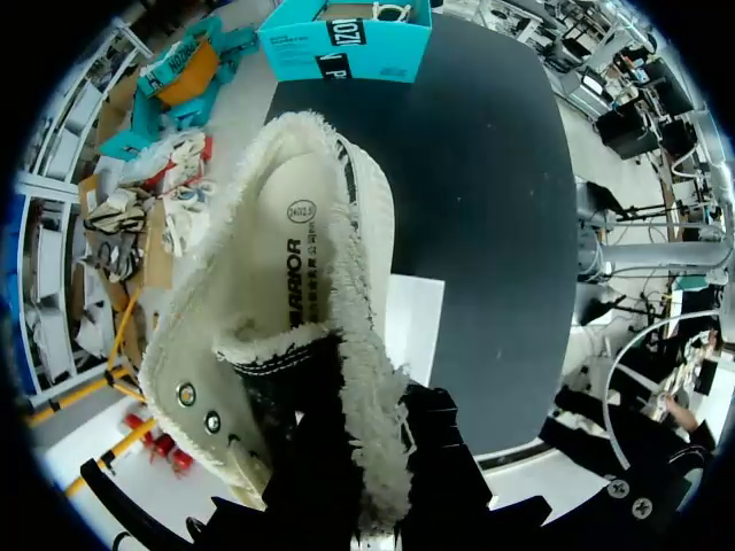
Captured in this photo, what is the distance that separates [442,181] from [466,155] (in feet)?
0.260

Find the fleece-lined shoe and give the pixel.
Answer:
(288, 288)

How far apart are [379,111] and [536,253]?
39.8cm

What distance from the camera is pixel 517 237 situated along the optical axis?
388mm

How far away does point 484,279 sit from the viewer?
0.389m

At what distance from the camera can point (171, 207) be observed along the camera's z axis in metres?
0.998

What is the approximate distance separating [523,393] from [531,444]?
1.534 meters

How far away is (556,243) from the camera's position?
393mm

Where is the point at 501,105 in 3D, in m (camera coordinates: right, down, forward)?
(0.280, -0.389, 0.373)

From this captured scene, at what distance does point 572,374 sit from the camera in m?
1.210

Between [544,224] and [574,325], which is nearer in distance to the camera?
[544,224]

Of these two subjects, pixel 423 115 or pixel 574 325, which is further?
pixel 574 325

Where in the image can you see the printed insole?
(301,258)

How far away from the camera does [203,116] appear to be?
918 mm

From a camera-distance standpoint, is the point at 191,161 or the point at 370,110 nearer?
the point at 370,110

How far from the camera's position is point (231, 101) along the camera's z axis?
99.6 centimetres

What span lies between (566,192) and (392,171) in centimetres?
40.3

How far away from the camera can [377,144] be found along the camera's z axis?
0.369 metres

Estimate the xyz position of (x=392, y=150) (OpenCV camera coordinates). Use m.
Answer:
(0.031, -0.222, 0.370)
